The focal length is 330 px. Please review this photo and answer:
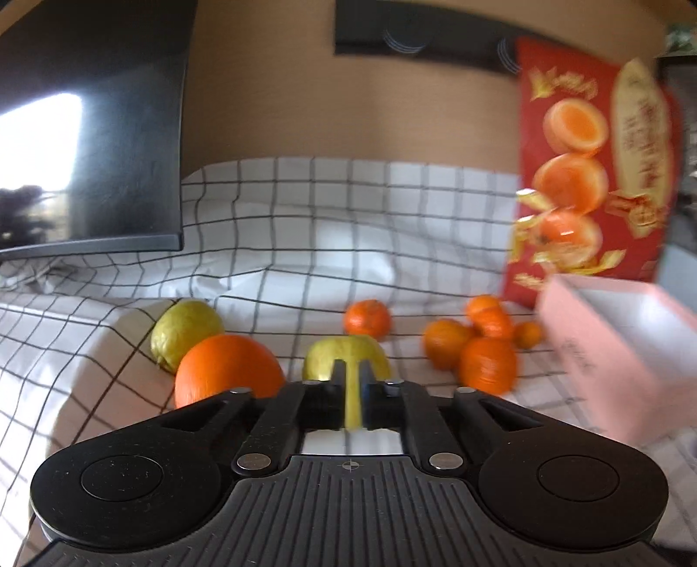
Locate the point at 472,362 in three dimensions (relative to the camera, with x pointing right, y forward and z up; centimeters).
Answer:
(9.3, 22.9, -5.6)

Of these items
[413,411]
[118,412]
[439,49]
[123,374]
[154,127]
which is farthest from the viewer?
[439,49]

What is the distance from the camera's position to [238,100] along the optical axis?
1.132 feet

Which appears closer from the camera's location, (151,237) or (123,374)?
(123,374)

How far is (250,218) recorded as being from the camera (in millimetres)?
359

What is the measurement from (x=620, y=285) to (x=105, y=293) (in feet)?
2.169

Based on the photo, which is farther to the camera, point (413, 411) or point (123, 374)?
point (123, 374)

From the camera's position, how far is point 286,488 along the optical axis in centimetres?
5.0

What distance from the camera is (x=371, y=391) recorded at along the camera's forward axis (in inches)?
4.10

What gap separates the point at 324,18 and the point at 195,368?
0.408m

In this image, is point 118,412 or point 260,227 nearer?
point 118,412

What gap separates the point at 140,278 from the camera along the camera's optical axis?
14.28 inches

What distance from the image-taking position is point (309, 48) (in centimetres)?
32.1

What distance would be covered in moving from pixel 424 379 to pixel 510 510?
22.7 centimetres

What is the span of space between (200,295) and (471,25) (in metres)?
0.464

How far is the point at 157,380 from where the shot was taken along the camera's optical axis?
8.96 inches

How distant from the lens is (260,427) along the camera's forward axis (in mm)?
72

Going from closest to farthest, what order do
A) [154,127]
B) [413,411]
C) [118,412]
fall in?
[413,411]
[118,412]
[154,127]

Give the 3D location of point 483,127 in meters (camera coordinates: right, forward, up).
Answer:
(0.175, 0.361, 0.208)

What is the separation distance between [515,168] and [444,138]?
110 millimetres

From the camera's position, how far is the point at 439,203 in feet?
1.309

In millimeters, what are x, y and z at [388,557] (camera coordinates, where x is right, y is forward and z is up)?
(6, 35, -39)

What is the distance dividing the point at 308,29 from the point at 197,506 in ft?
1.464
